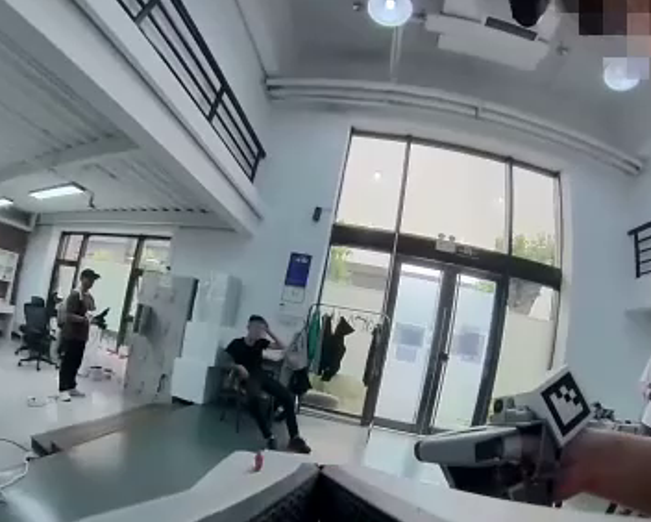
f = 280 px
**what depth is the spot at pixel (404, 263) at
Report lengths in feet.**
12.5 feet

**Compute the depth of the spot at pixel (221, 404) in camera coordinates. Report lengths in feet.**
10.0 feet

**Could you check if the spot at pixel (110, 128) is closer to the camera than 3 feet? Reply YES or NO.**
NO

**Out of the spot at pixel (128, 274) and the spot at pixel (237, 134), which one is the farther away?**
The spot at pixel (128, 274)

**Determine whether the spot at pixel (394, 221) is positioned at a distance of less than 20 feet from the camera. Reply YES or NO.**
YES

